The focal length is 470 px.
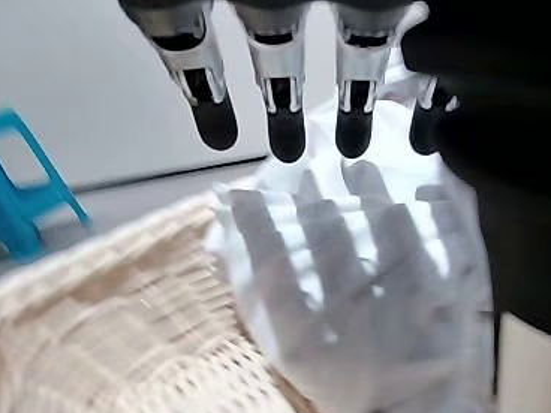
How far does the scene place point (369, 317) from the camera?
0.129 m

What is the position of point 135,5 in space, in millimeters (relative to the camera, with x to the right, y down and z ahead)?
(-23, -33, 87)

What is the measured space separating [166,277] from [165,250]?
0.043 feet

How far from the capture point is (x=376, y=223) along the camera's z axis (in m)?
0.138

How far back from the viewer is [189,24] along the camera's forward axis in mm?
117

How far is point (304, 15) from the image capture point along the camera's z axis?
0.416ft

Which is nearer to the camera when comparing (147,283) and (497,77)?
(497,77)

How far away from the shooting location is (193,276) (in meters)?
0.226

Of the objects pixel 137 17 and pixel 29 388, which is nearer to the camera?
pixel 137 17

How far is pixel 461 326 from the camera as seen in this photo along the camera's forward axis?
0.402 feet

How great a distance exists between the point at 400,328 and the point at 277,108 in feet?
0.249

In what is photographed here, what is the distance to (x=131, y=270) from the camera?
216mm

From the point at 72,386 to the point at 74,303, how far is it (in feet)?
0.117

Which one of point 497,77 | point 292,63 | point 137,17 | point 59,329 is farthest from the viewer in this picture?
point 59,329

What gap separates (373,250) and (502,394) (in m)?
0.068

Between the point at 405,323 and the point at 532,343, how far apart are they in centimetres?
6.8

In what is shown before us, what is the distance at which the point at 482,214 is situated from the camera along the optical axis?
6.0cm

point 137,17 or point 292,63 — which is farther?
point 292,63

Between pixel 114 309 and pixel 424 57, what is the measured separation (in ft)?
0.625

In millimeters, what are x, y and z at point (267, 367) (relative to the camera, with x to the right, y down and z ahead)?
(-4, 71, 198)

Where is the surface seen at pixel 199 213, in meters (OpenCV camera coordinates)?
(-0.036, 0.004, 0.226)

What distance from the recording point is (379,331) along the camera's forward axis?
127 mm

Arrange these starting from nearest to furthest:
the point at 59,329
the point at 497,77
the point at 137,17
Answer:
the point at 497,77 < the point at 137,17 < the point at 59,329
